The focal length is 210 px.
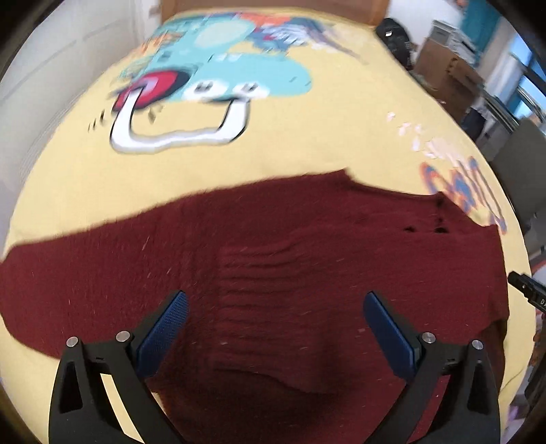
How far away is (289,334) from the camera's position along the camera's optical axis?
15.3cm

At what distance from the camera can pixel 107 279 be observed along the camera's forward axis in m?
0.145

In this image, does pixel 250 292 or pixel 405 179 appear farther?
pixel 405 179

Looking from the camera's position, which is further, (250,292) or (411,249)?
(411,249)

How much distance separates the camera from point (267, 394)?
0.129 meters

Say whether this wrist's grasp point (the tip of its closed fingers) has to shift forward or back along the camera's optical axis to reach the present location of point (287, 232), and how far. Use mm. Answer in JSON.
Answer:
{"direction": "forward", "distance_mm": 55}

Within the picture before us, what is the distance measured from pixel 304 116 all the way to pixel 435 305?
31.9 cm

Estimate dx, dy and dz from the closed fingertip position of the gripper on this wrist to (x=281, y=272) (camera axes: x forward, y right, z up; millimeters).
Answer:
(41, 6, 0)

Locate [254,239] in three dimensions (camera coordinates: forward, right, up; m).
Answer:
(0.179, -0.017, -0.008)

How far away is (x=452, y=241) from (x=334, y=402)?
247 millimetres

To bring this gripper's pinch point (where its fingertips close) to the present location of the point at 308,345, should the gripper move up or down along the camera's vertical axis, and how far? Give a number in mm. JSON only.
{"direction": "down", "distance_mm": 59}

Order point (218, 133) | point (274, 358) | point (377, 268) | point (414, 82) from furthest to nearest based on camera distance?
point (414, 82) > point (218, 133) > point (377, 268) > point (274, 358)

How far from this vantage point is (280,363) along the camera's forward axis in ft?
0.466

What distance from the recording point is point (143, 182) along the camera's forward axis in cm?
21.0

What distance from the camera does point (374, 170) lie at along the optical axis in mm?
256

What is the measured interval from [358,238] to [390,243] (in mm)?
41

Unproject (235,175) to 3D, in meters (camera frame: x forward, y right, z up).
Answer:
(0.225, -0.043, 0.060)

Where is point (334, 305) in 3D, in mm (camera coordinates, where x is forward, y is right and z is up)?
(167, 52, -64)

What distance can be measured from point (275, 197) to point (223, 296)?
0.331 feet

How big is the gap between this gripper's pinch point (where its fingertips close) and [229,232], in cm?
7.0

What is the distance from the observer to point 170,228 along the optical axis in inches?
6.78

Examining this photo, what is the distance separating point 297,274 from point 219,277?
0.212ft

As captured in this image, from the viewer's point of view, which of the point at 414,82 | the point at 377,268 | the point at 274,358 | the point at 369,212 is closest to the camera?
the point at 274,358

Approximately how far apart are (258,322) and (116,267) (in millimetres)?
138

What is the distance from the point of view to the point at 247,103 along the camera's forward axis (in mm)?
298

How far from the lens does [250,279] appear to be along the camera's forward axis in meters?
0.166
